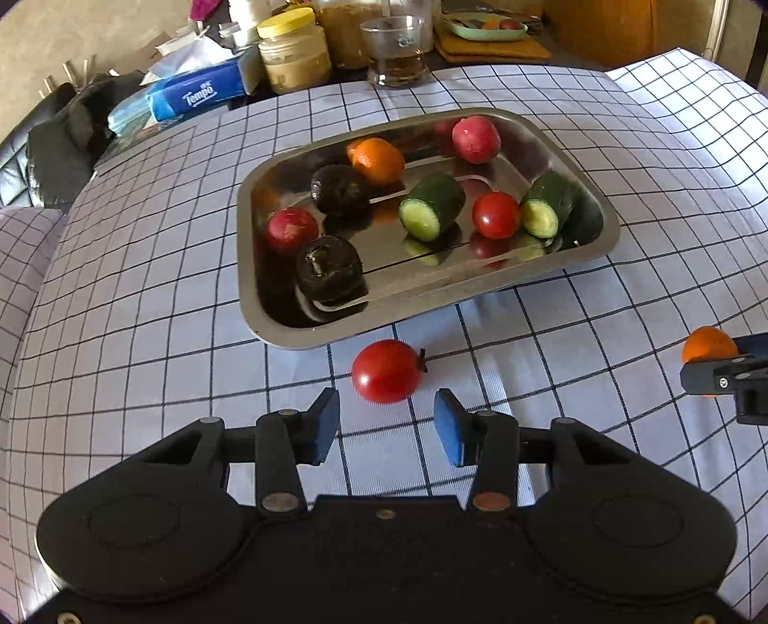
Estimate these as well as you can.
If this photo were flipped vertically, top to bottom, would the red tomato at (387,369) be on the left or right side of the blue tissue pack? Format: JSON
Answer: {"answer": "right"}
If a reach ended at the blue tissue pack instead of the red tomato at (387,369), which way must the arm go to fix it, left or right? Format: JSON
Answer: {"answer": "right"}
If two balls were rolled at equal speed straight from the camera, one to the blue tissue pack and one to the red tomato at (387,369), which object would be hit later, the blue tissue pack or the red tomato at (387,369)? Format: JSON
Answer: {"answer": "the blue tissue pack"}
